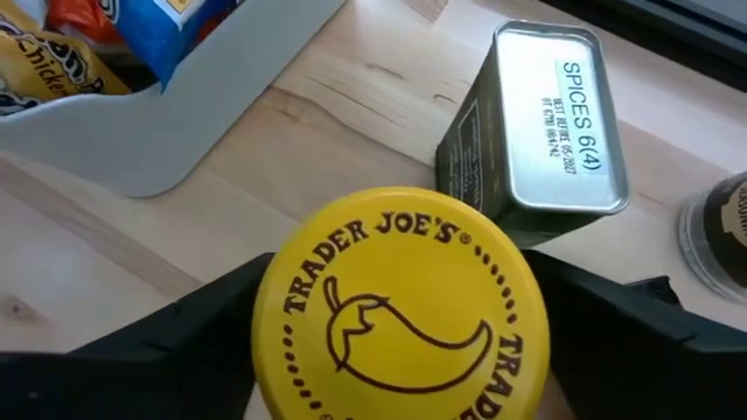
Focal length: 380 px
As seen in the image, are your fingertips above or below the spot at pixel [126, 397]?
In the image, the fingertips are above the spot at pixel [126, 397].

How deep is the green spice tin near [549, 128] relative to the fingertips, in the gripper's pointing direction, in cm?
Still 0.9 cm.

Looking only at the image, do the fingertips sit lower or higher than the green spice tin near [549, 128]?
The fingertips are lower in the image.

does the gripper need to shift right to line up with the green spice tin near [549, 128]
Yes.

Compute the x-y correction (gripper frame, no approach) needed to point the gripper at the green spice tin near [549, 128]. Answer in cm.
Move 3.8 cm right and 3.9 cm up.

